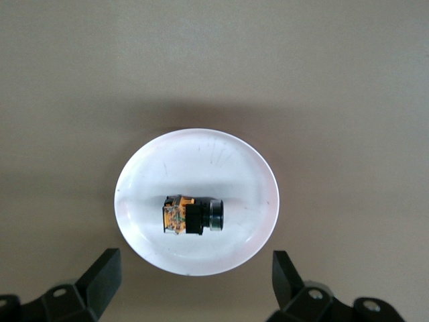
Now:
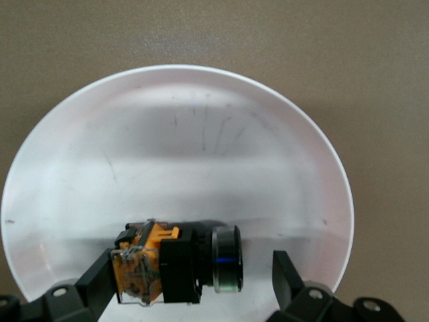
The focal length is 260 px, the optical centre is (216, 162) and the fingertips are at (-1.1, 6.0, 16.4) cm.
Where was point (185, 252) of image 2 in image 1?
[197, 211]
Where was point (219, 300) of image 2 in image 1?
[211, 234]
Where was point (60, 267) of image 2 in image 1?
[133, 215]
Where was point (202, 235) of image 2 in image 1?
[205, 203]
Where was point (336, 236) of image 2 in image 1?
[272, 209]
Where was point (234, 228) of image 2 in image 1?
[220, 201]
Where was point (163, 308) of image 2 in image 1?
[184, 236]
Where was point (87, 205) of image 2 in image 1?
[149, 185]
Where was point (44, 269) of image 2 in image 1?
[126, 216]
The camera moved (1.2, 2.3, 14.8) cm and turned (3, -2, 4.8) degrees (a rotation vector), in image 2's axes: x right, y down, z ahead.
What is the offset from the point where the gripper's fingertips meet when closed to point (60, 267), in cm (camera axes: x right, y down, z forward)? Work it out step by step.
Same point in image 1: (133, 215)
Lens distortion: small
With the camera's turn undone = (133, 215) rotated by (-3, 2, -4.8) degrees = (147, 235)
Parallax in x = 147 - 60 = 87 px
Pixels from centre = 147 - 216 = -69 px
Depth = (focal length · move right - pixels from centre · move ahead) / parallax = (260 · 1.2 - (-69) · 14.8) / 87 = (312 - (-1021.2)) / 87 = 1333.2 / 87 = 15.3 cm
Right of the camera ≈ -9.3 cm
Down from the camera ≈ 6.3 cm
Offset = (right, down, depth) - fingertips = (-9.3, 6.3, 15.3) - (-1.1, 6.0, 16.4) = (-8.2, 0.3, -1.1) cm
Is that point where the fingertips would close? no
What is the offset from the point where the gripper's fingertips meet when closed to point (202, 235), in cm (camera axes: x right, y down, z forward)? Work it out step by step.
Same point in image 1: (205, 203)
Lens distortion: small, but the shift is too small to rely on once the turn is undone
Depth ≈ 14.6 cm
Right of the camera = (x - centre x) · depth / focal length = (202 - 216) · 14.6 / 260 = -0.8 cm
Down from the camera = (y - centre y) · depth / focal length = (235 - 162) · 14.6 / 260 = 4.1 cm
Offset = (right, down, depth) - fingertips = (-0.8, 4.1, 14.6) - (-1.1, 6.0, 16.4) = (0.3, -1.9, -1.8) cm
Is that point where the fingertips would close? no
